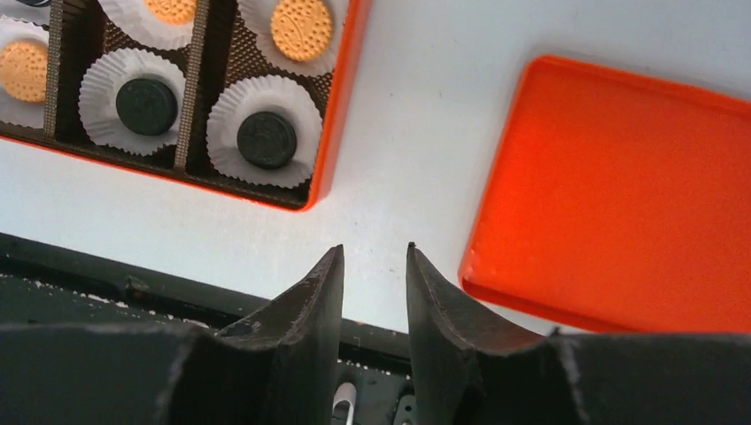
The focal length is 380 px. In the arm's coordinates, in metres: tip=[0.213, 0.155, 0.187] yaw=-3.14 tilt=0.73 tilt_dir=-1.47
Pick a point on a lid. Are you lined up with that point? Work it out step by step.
Lid: at (608, 248)
Going straight down, the gripper lands at: (393, 198)
Gap right in the image ≈ 0.181 m
Gap up in the image ≈ -0.039 m
Image right, in the arm's axes = (cos(yaw), sin(yaw)) = (cos(-3.14), sin(-3.14)) = (-1.000, -0.002)
Image up, in the arm's axes = (-sin(yaw), cos(yaw)) = (0.002, -1.000)
Move = gap right * image right + gap up * image up = 0.181 * (-1.000, -0.002) + (-0.039) * (0.002, -1.000) = (-0.181, 0.039) m
New position = tip + move = (0.213, 0.155) + (-0.181, 0.039) = (0.032, 0.194) m
Length of the move = sqrt((-0.181)^2 + 0.039^2) = 0.185 m
Lined up (within 0.02 m)? 0.185 >= 0.02, so no
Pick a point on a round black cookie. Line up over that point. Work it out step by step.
Round black cookie: at (267, 139)
Going straight down, the gripper lands at: (393, 198)
Gap right in the image ≈ -0.100 m
Gap up in the image ≈ 0.049 m
Image right, in the arm's axes = (cos(yaw), sin(yaw)) = (cos(-3.14), sin(-3.14)) = (-1.000, -0.002)
Image up, in the arm's axes = (-sin(yaw), cos(yaw)) = (0.002, -1.000)
Move = gap right * image right + gap up * image up = -0.100 * (-1.000, -0.002) + 0.049 * (0.002, -1.000) = (0.100, -0.049) m
New position = tip + move = (0.213, 0.155) + (0.100, -0.049) = (0.313, 0.106) m
Length of the move = sqrt(0.100^2 + (-0.049)^2) = 0.111 m
Already lined up (within 0.02 m)? 0.111 >= 0.02, so no
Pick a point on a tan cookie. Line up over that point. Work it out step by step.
Tan cookie: at (301, 18)
Going straight down, the gripper lands at: (393, 198)
Gap right in the image ≈ -0.070 m
Gap up in the image ≈ 0.138 m
Image right, in the arm's axes = (cos(yaw), sin(yaw)) = (cos(-3.14), sin(-3.14)) = (-1.000, -0.002)
Image up, in the arm's axes = (-sin(yaw), cos(yaw)) = (0.002, -1.000)
Move = gap right * image right + gap up * image up = -0.070 * (-1.000, -0.002) + 0.138 * (0.002, -1.000) = (0.070, -0.138) m
New position = tip + move = (0.213, 0.155) + (0.070, -0.138) = (0.283, 0.017) m
Length of the move = sqrt(0.070^2 + (-0.138)^2) = 0.155 m
Already lined up (within 0.02 m)? 0.155 >= 0.02, so no
